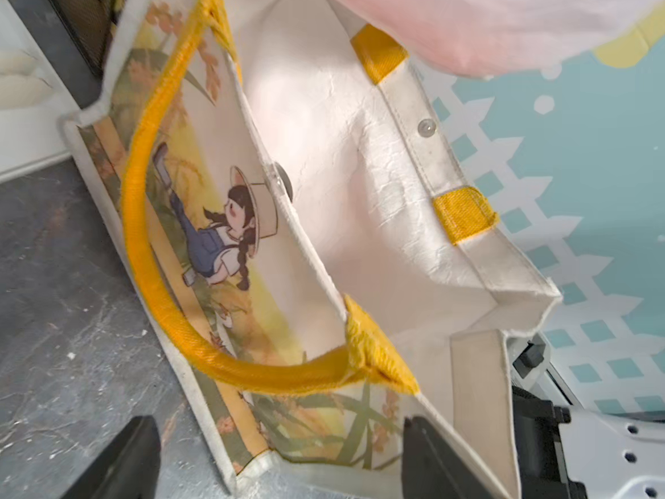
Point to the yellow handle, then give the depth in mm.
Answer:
(138,222), 232 mm

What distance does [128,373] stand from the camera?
0.914ft

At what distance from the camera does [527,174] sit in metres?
0.544

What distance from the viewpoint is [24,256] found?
25.6 centimetres

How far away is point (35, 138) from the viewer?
281mm

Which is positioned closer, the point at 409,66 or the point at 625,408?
the point at 409,66

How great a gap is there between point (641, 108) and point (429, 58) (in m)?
0.431

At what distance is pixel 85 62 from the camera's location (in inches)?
13.30

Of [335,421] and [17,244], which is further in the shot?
[17,244]

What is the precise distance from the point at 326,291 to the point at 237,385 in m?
0.097

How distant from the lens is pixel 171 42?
0.216 m

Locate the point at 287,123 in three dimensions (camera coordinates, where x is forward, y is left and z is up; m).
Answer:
(0.317, 0.040, 0.101)

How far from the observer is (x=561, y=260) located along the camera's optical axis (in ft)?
1.890

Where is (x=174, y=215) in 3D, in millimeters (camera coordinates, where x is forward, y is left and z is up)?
(263, 116, 23)

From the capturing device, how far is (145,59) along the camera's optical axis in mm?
235

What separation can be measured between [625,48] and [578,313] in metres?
0.326

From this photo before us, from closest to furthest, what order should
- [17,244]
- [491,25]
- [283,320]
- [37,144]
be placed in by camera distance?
[491,25]
[283,320]
[17,244]
[37,144]

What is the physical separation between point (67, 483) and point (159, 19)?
0.283 m
